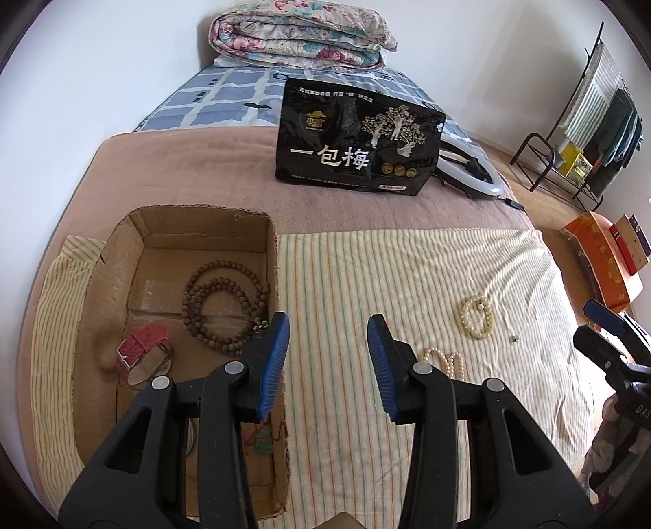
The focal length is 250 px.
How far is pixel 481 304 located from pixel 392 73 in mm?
1339

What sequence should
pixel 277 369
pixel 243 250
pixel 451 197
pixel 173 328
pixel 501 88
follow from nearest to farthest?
pixel 277 369 → pixel 173 328 → pixel 243 250 → pixel 451 197 → pixel 501 88

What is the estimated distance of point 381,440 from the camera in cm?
18.6

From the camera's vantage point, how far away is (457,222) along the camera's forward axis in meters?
0.386

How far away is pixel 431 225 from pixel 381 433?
0.980 feet

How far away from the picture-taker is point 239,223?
0.235 m

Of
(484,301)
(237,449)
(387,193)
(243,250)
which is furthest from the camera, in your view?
(387,193)

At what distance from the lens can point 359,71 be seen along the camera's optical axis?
843 mm

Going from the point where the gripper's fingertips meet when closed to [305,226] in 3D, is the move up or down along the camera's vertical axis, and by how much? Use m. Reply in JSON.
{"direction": "up", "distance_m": 0.073}

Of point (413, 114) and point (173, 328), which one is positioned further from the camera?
point (413, 114)

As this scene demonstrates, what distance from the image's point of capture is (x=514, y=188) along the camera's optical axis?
1.284 meters

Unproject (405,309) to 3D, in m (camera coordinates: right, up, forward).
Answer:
(0.089, -0.060, 0.272)

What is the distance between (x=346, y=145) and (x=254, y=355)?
0.308 meters

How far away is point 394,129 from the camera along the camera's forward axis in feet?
1.020

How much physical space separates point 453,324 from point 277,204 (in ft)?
0.901

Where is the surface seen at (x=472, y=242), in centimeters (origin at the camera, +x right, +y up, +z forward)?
(23.8, 2.3, 36.0)

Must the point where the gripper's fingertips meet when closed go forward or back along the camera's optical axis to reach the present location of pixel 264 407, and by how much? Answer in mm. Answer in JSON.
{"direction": "back", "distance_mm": 64}

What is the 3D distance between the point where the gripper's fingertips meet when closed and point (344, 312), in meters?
0.130

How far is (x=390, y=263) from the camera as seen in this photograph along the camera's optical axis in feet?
0.996

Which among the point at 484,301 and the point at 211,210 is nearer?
the point at 211,210

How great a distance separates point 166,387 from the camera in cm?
6.1

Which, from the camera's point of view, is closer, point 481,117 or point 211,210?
point 211,210

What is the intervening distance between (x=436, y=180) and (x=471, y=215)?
0.098 m

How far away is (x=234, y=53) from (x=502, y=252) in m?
1.070

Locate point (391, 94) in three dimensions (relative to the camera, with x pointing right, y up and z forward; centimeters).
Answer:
(23.9, 60.3, 77.2)

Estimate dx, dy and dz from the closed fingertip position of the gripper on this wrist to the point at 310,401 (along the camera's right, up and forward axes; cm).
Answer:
(-1.4, -9.7, 6.9)

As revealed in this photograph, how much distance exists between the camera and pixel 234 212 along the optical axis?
226 mm
